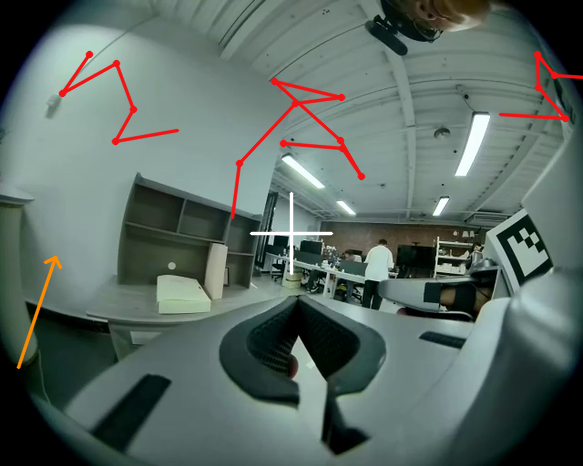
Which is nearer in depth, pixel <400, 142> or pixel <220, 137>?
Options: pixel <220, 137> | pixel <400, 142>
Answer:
pixel <220, 137>
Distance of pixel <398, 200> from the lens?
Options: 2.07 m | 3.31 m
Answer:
3.31 m
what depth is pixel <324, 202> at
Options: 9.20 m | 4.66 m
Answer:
4.66 m
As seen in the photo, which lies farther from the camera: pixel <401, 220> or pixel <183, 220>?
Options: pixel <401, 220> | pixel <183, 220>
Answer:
pixel <401, 220>
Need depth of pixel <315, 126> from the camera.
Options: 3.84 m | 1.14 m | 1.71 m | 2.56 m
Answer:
1.71 m
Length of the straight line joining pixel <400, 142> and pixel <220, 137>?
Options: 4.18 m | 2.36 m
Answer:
2.36 m
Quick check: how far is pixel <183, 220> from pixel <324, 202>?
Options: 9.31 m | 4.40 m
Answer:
4.40 m
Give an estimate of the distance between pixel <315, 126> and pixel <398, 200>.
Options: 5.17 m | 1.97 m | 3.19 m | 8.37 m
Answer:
3.19 m
